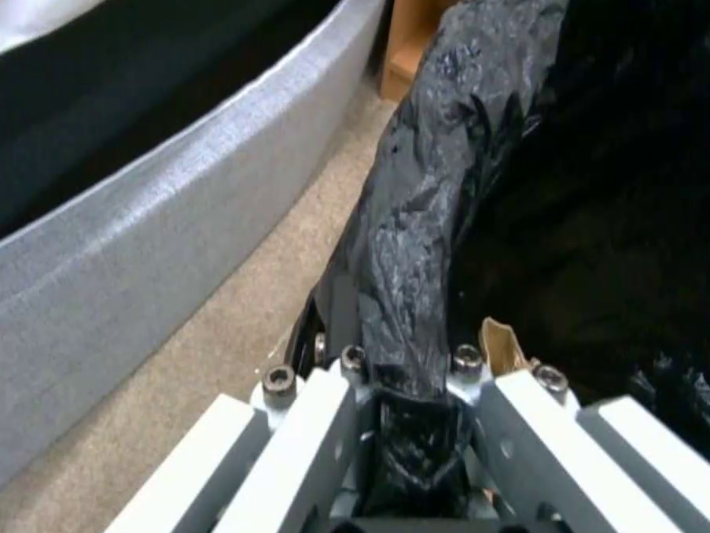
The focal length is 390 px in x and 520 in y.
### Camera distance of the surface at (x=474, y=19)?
5.0 in.

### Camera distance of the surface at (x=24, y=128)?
10.5 in.

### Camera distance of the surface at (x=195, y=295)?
19.0 in.

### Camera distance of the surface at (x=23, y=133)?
10.6 in.

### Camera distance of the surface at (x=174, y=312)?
18.2 in.

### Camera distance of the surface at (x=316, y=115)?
22.2 in.

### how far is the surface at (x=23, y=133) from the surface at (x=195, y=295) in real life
9.4 in.

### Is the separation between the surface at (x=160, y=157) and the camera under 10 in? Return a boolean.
False

